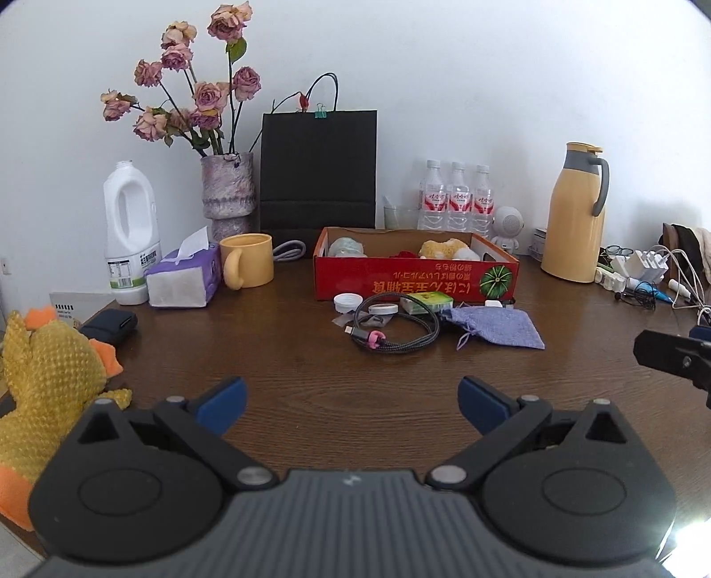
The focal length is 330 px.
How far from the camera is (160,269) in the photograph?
452 mm

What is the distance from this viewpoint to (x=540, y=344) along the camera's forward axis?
1.263 feet

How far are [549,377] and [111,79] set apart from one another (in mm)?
1253

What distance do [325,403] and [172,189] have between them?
0.782m

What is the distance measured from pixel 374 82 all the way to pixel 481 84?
0.276 metres

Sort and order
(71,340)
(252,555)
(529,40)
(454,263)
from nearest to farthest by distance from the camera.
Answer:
(252,555), (71,340), (454,263), (529,40)

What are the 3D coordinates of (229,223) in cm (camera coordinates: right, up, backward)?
(-28.5, 17.2, -72.0)

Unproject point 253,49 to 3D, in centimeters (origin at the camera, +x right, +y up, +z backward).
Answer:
(-25.3, 63.3, -64.4)

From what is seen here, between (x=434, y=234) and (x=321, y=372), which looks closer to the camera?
(x=321, y=372)

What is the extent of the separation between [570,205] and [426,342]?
1.680ft

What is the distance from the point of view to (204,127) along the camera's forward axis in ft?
1.867

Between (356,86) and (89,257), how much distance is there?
981 millimetres

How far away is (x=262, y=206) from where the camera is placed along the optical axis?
0.700 m

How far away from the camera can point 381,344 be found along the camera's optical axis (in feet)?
1.213

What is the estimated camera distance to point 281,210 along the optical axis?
0.705 m

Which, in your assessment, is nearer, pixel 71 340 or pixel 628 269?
pixel 71 340

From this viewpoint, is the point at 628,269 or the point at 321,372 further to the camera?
the point at 628,269

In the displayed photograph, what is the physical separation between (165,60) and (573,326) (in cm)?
85.6

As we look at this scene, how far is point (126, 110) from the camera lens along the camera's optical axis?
0.530 m

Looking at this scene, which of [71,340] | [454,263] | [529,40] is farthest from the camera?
[529,40]

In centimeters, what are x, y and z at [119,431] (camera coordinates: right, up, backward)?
(-5.8, -3.4, -6.3)

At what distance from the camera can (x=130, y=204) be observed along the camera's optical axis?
1.526 ft

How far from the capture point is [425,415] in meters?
0.285
